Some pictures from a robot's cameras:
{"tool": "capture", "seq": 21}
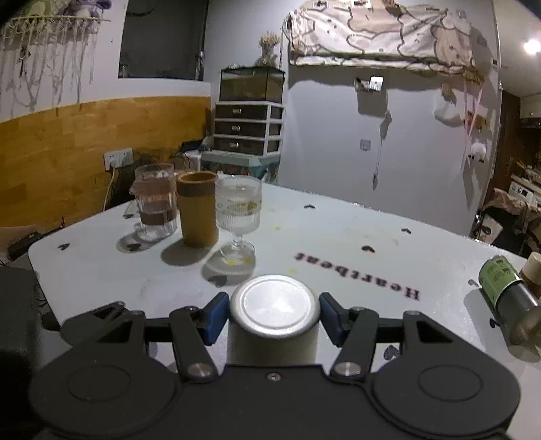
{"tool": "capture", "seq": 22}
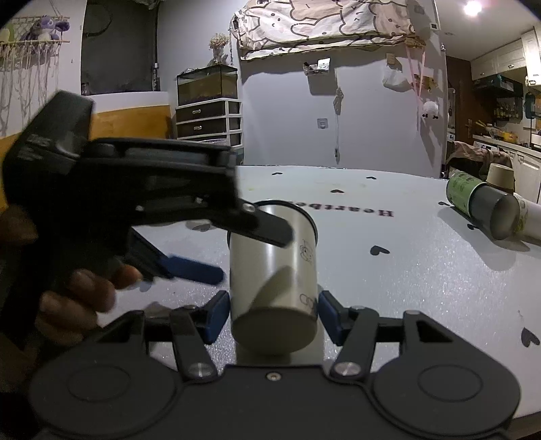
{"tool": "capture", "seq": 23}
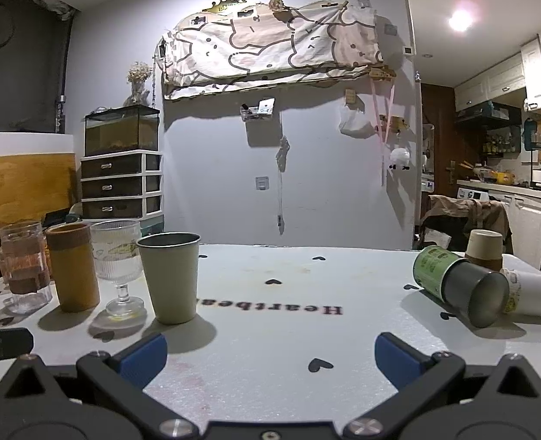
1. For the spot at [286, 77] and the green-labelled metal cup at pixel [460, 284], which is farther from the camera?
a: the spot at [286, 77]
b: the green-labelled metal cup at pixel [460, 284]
a: the spot at [286, 77]
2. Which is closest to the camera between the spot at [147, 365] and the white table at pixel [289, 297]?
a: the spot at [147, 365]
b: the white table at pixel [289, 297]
a: the spot at [147, 365]
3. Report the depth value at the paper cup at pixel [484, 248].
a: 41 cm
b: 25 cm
a: 41 cm
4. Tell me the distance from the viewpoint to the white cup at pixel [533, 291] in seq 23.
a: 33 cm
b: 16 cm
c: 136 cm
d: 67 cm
a: 33 cm
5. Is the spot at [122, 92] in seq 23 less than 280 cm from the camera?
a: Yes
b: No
a: Yes
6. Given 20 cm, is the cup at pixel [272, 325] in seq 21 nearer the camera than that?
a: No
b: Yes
b: Yes
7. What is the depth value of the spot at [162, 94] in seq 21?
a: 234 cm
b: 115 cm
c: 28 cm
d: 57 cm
b: 115 cm
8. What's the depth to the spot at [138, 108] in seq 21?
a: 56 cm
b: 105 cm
b: 105 cm
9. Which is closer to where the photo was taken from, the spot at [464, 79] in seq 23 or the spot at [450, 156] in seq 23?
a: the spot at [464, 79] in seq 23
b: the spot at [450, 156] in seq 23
a: the spot at [464, 79] in seq 23
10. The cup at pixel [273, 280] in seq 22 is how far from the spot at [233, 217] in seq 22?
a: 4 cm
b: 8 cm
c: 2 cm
a: 4 cm
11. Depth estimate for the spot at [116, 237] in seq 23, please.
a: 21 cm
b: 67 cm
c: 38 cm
c: 38 cm
